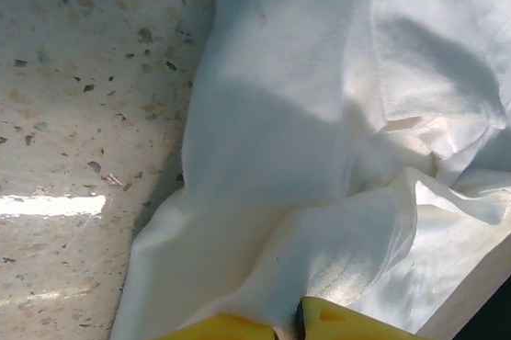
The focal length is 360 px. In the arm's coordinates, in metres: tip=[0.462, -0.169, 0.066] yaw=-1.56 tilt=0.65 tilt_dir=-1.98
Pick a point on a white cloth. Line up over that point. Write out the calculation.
White cloth: pixel (361, 89)
Spot straight below the gripper: (218, 217)
Gap right in the image ≈ 0.058 m
Gap up in the image ≈ 0.029 m
Image right, in the arm's axes = (cos(yaw), sin(yaw)) = (cos(-1.56), sin(-1.56)) = (0.011, -1.000)
Image up, in the arm's axes = (-sin(yaw), cos(yaw)) = (1.000, 0.011)
Move = gap right × image right + gap up × image up = 0.058 × (0.011, -1.000) + 0.029 × (1.000, 0.011) = (0.030, -0.058) m
Goal = tip + move = (0.462, -0.169) + (0.030, -0.058) = (0.492, -0.227) m
Length of the move = √(0.030² + (-0.058)²) = 0.065 m
Lined up before moving (within 0.02 m)? 0.065 ≥ 0.02, so no
